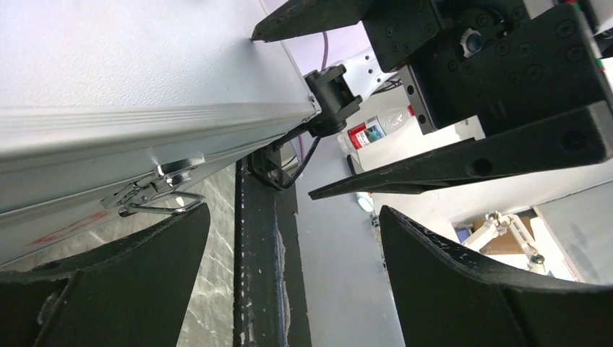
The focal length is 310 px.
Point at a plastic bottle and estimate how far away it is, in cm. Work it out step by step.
Pixel: (390, 119)
Edges: (369, 118), (379, 139)
Apparent size = √((379 − 369)² + (139 − 118)²) = 23 px
Physical size ≈ 6.3 cm
Depth = focal length × physical size ÷ apparent size = 310 × 6.3 ÷ 23 = 84.9 cm
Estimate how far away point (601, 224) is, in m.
1.985
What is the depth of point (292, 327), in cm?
34.8
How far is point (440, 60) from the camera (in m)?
0.183
